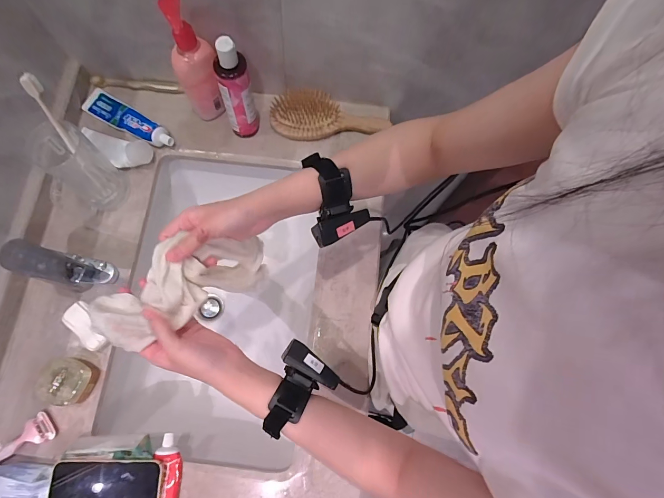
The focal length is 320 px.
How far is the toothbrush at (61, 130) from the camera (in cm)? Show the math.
Edges: (23, 73), (106, 194)
True span parallel to the image plane: about 21.7 cm
Span in the image = sqrt((106 - 23)^2 + (194 - 73)^2) = 147 px
Depth = focal length * true span / span in the image = 320 * 21.7 / 147 = 47.2 cm
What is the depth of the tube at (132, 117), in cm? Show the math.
Edges: (87, 97), (172, 147)
True span parallel to the image plane: about 18.1 cm
Span in the image = sqrt((172 - 87)^2 + (147 - 97)^2) = 99 px
Depth = focal length * true span / span in the image = 320 * 18.1 / 99 = 58.5 cm
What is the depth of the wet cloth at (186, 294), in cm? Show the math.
Edges: (98, 332), (258, 238)
True span parallel to the image plane: about 21.8 cm
Span in the image = sqrt((258 - 98)^2 + (332 - 238)^2) = 186 px
Depth = focal length * true span / span in the image = 320 * 21.8 / 186 = 37.5 cm
